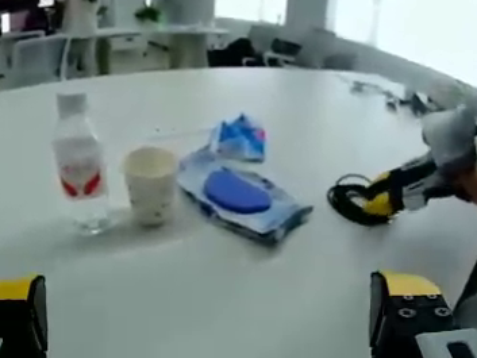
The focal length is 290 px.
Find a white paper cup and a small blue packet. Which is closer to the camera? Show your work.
White paper cup: pixel (150, 166), depth ~ 34.3 cm
Small blue packet: pixel (238, 139), depth ~ 51.4 cm
Comparison: 34.3 < 51.4
Closer: white paper cup
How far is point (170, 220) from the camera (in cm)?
37.0
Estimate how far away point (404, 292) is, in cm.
7.7
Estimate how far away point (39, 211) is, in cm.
36.0
